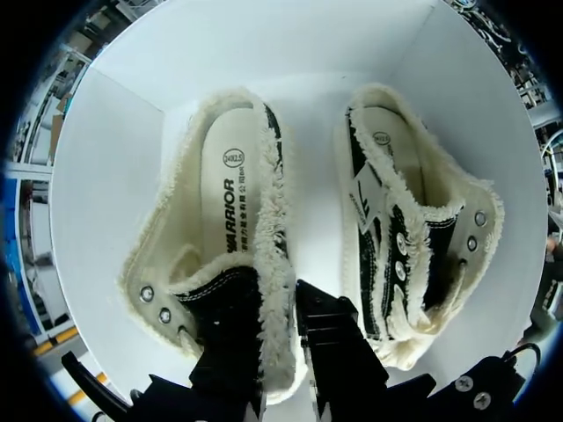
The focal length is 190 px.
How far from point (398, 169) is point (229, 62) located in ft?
0.607

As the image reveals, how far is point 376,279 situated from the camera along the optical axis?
113 mm

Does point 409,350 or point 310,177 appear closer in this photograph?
point 409,350

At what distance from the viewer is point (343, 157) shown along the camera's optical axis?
0.160 m

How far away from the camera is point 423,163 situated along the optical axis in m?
0.120

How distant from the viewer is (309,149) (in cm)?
16.2

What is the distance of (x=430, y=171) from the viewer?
114 mm

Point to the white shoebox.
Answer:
(264, 52)

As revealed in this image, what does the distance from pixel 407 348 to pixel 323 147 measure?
189 millimetres

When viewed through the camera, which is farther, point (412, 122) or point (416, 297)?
point (412, 122)

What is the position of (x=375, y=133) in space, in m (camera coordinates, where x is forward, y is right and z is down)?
(0.132, 0.074, -0.070)

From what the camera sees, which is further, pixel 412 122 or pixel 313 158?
pixel 313 158

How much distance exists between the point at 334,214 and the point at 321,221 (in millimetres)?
14

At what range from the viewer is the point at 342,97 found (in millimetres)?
158

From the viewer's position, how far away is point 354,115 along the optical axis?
4.59 inches

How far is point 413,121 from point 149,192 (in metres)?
0.256

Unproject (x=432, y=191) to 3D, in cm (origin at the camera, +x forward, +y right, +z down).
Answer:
(11.7, 11.9, -2.1)

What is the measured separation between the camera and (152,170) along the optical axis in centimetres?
16.1
